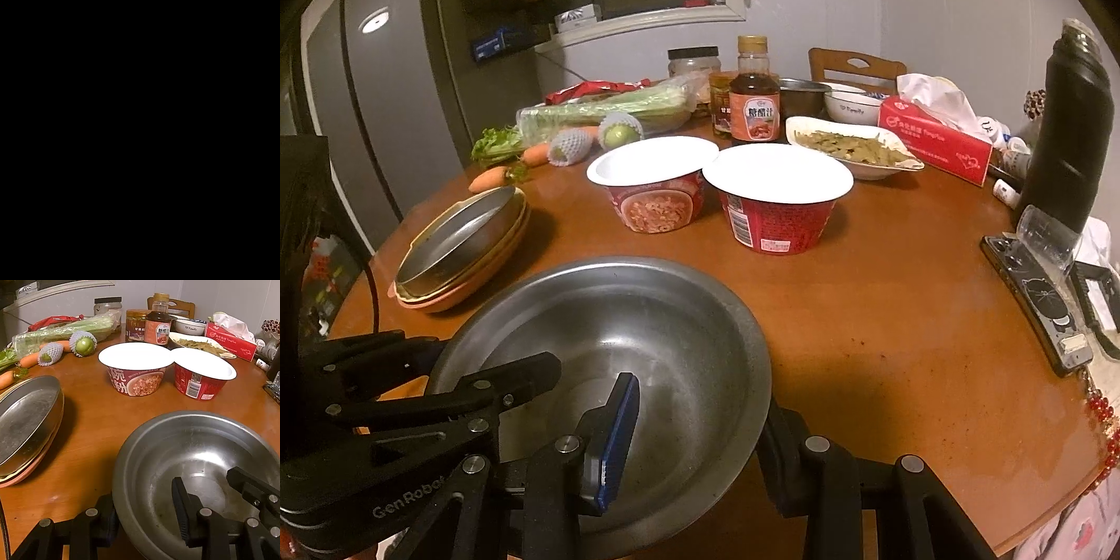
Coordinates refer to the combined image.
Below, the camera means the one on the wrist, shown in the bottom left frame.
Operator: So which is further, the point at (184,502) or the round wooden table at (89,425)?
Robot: the round wooden table at (89,425)
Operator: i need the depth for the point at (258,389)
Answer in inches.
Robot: 11.7 in
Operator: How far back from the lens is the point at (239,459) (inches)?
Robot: 5.4 in
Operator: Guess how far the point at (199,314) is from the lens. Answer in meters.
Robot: 1.045 m
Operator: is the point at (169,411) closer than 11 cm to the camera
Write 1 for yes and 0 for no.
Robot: 0
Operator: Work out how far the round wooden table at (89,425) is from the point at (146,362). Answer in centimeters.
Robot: 12.8 cm
